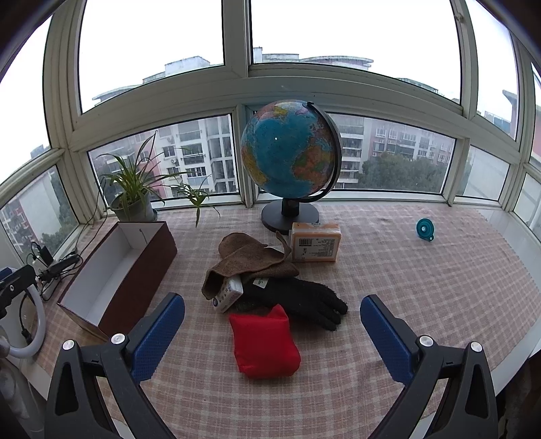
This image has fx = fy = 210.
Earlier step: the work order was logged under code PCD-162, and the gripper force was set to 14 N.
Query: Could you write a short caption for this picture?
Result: A robot gripper's view of assorted items on a surface beside wide windows overlooking apartment buildings.
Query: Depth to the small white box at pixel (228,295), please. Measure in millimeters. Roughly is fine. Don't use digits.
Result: three hundred fifty-seven millimetres
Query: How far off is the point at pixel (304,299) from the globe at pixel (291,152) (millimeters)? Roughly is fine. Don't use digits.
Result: two hundred seventy-eight millimetres
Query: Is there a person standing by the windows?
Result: No, nobody is there.
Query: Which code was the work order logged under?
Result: PCD-162
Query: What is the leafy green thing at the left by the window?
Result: It is a potted plant with long, narrow leaves.
